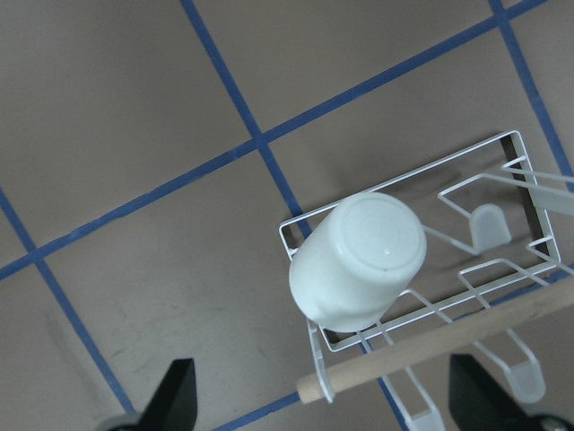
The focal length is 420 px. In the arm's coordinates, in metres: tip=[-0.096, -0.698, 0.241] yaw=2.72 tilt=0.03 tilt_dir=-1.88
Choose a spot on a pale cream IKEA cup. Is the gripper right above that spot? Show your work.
Pale cream IKEA cup: pixel (363, 253)
Going straight down, the gripper lands at: (308, 295)
Gap right in the image ≈ 0.029 m
Gap up in the image ≈ 0.031 m
Image right, in the arm's axes = (cos(yaw), sin(yaw)) = (cos(2.72), sin(2.72)) = (-0.912, 0.409)
Image up, in the arm's axes = (-sin(yaw), cos(yaw)) = (-0.409, -0.912)
Move = gap right · image right + gap up · image up = 0.029 · (-0.912, 0.409) + 0.031 · (-0.409, -0.912) = (-0.039, -0.016) m
Goal = tip + move = (-0.096, -0.698) + (-0.039, -0.016) = (-0.135, -0.714) m
Length of the move = √((-0.039)² + (-0.016)²) = 0.042 m
Lined up (within 0.02 m)? 0.042 ≥ 0.02, so no
